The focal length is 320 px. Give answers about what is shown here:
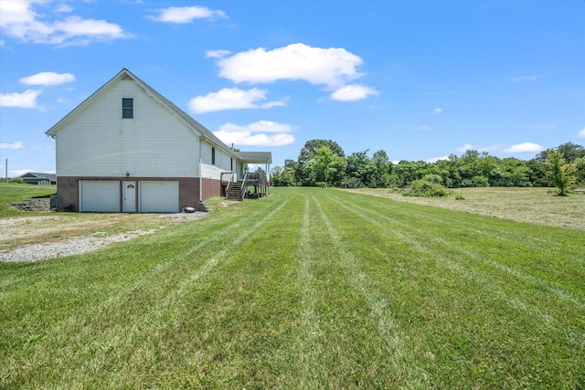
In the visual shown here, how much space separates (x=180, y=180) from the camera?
18562 millimetres

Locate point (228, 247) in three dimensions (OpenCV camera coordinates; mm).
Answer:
(-1518, 1227, 7609)

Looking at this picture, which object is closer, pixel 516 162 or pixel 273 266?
pixel 273 266

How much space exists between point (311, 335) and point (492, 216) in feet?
45.0

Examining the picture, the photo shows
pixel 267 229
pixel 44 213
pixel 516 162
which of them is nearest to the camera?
pixel 267 229

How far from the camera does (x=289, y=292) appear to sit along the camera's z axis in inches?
182

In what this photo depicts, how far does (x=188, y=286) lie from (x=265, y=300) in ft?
4.33

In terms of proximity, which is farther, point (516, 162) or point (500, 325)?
point (516, 162)

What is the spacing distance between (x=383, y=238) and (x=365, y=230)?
1.39 metres

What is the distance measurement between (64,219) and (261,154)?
29.9 metres

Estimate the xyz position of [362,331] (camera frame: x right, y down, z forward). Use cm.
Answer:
(76, 148, 350)

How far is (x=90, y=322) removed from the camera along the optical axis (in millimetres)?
3727

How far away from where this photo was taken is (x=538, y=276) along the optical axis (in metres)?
5.33

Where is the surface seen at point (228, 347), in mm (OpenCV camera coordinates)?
(-632, 1498, 3170)

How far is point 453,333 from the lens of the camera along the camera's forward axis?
3438mm

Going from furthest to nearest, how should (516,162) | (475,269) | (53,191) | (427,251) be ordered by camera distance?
(516,162) > (53,191) > (427,251) > (475,269)

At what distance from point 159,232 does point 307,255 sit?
584 cm

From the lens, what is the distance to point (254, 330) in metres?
3.53

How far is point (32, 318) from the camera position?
12.7ft

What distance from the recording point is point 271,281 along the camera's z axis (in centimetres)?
509

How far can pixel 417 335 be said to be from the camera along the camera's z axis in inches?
134

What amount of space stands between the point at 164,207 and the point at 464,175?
6141cm

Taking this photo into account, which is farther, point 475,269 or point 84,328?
point 475,269
